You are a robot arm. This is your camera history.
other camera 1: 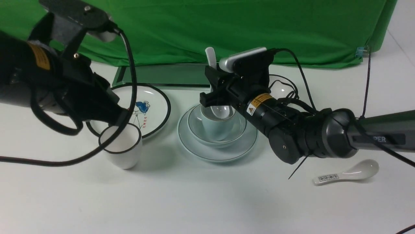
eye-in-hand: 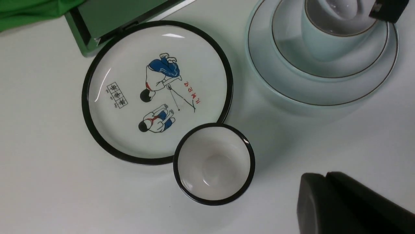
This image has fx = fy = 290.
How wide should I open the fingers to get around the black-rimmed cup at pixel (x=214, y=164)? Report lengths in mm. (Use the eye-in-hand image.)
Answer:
Approximately 77 millimeters.
